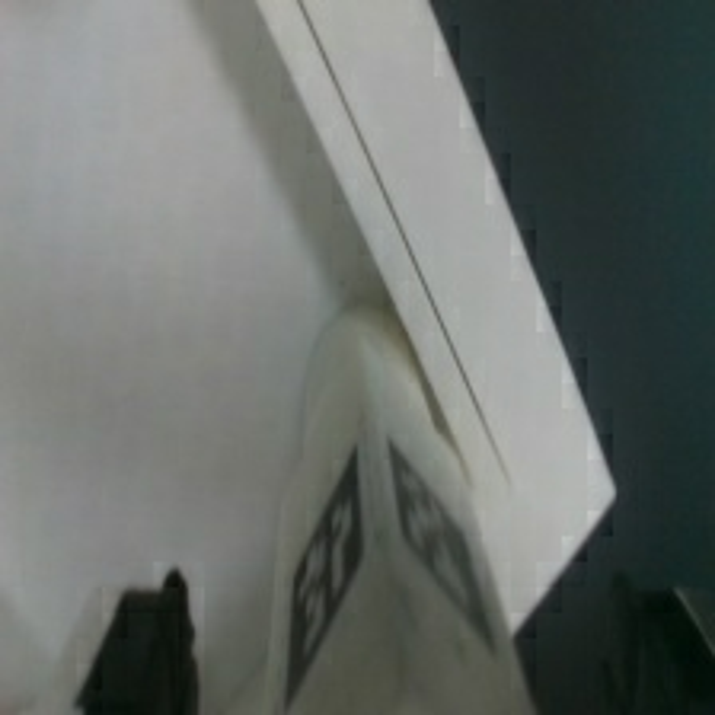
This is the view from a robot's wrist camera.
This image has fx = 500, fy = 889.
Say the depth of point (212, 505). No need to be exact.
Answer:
15 cm
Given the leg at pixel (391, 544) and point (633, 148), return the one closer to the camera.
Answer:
The leg at pixel (391, 544)
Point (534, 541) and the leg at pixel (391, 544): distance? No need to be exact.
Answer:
7 cm
